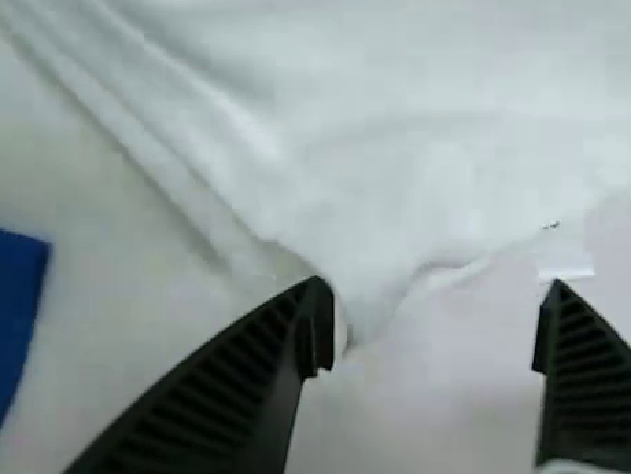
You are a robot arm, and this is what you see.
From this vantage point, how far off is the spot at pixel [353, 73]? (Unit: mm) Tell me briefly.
The distance from the camera to the spot at pixel [353, 73] is 160 millimeters.
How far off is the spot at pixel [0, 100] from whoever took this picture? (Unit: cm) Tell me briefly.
The spot at pixel [0, 100] is at a depth of 16.1 centimeters.
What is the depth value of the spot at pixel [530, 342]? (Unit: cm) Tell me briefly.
The z-distance from the camera to the spot at pixel [530, 342] is 20.5 centimeters.
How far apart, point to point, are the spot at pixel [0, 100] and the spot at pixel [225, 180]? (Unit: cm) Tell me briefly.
Between the spot at pixel [0, 100] and the spot at pixel [225, 180], the distance is 5.8 centimeters.
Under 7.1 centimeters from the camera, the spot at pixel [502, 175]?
no
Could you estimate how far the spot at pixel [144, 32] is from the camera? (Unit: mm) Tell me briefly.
The spot at pixel [144, 32] is at a depth of 151 millimeters.
